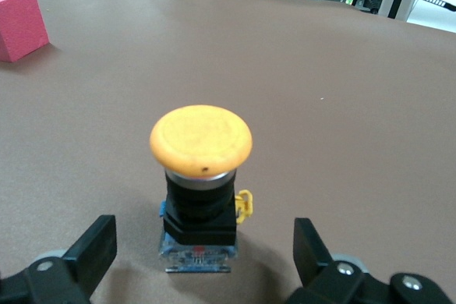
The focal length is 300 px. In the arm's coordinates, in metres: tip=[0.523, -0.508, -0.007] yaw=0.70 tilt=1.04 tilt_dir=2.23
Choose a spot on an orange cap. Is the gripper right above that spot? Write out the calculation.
Orange cap: pixel (196, 140)
Going straight down, the gripper lands at: (205, 234)
Error right in the image ≈ -0.003 m
Error up in the image ≈ -0.014 m (as if seen from straight overhead; perspective puts the point's pixel above the landing spot)
Image right, in the arm's axes = (cos(yaw), sin(yaw)) = (cos(0.70), sin(0.70)) = (0.765, 0.644)
Image up, in the arm's axes = (-sin(yaw), cos(yaw)) = (-0.644, 0.765)
Move = error right · image right + error up · image up = -0.003 · (0.765, 0.644) + (-0.014) · (-0.644, 0.765) = (0.007, -0.013) m
Target = tip + move = (0.523, -0.508) + (0.007, -0.013) = (0.530, -0.521) m
Distance to move = √(0.007² + (-0.013)²) = 0.015 m
Lined up (within 0.02 m)? 0.015 < 0.02, so yes
